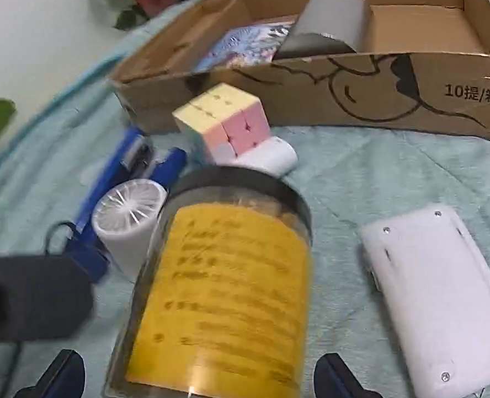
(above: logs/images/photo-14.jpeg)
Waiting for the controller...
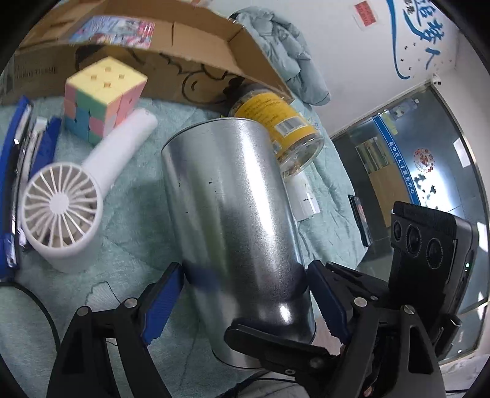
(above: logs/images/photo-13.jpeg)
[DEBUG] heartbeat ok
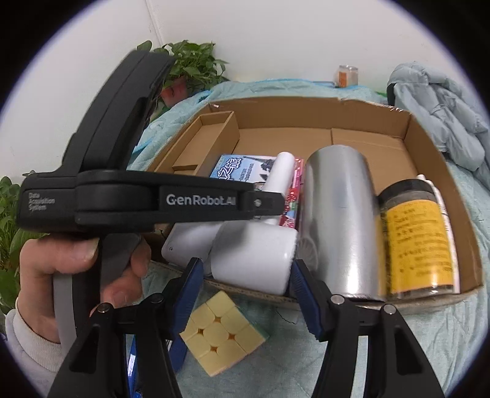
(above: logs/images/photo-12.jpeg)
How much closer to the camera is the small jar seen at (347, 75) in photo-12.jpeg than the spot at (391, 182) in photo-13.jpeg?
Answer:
128.2 centimeters
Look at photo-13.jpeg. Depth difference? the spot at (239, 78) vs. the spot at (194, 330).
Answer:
~6.3 centimeters
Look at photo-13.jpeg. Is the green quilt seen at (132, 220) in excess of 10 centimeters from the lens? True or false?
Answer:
true
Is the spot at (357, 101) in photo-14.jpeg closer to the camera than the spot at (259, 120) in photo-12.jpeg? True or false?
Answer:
true
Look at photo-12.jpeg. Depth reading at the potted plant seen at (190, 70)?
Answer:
~57.6 centimeters
